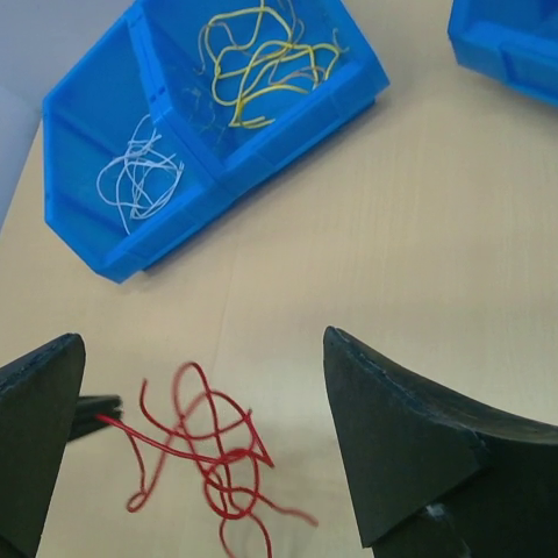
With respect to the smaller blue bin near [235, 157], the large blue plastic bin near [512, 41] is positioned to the right in the frame.
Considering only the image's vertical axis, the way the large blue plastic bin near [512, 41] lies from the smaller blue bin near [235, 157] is up.
